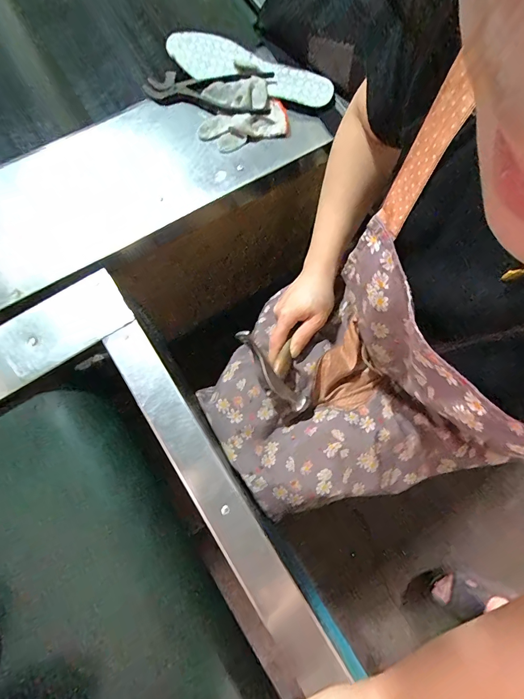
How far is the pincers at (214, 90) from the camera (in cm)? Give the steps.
Edges: (143, 90), (269, 97)
True span ≈ 19.3 cm
Apparent span = √((269 - 143)² + (97 - 90)²) = 126 px
Focal length ≈ 350 px
Depth = focal length × true span / apparent span = 350 × 19.3 / 126 = 53.6 cm
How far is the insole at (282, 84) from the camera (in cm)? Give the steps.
Edges: (165, 46), (334, 88)
True span ≈ 26.7 cm
Apparent span = √((334 - 165)² + (88 - 46)²) = 174 px
Depth = focal length × true span / apparent span = 350 × 26.7 / 174 = 53.7 cm
